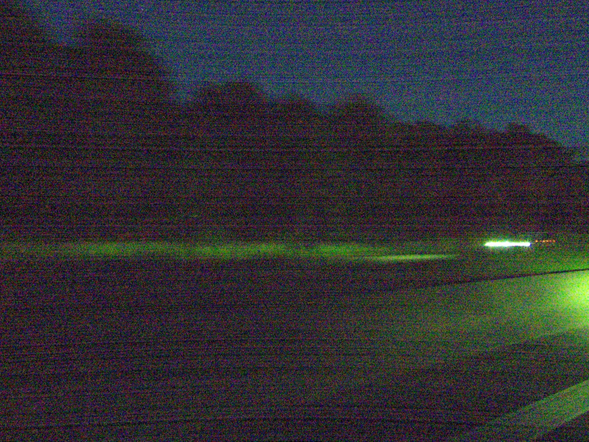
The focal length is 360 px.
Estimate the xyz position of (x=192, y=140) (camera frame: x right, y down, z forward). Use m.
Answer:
(-6.90, -5.25, 24.72)

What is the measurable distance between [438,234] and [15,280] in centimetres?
3824

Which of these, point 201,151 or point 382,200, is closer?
point 201,151

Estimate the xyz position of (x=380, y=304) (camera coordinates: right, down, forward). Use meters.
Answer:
(0.89, 0.83, 3.74)

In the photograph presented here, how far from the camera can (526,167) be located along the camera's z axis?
137ft

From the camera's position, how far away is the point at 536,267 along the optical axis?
5.64 m

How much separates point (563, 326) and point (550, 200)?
51.8 metres

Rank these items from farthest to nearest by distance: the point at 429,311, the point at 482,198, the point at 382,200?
the point at 482,198, the point at 382,200, the point at 429,311

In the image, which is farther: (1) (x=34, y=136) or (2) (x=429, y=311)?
(1) (x=34, y=136)

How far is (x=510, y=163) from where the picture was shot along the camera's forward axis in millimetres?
41958

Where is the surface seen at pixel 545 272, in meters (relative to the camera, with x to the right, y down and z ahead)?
(3.94, 0.77, 5.62)

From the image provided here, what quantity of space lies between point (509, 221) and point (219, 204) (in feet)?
122

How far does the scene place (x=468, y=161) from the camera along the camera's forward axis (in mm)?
39197

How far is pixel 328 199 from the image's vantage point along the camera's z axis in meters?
30.9

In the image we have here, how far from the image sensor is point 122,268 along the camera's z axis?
295cm

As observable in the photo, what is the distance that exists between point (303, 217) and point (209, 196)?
6.76 m

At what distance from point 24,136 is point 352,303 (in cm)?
2494

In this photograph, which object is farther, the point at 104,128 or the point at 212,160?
the point at 212,160

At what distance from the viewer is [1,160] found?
19.5m

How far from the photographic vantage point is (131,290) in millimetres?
2773

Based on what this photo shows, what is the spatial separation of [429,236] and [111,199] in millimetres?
28399

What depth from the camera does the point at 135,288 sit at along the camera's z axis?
2.79m

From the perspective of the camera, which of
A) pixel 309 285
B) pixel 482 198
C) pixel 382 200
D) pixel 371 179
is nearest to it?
pixel 309 285
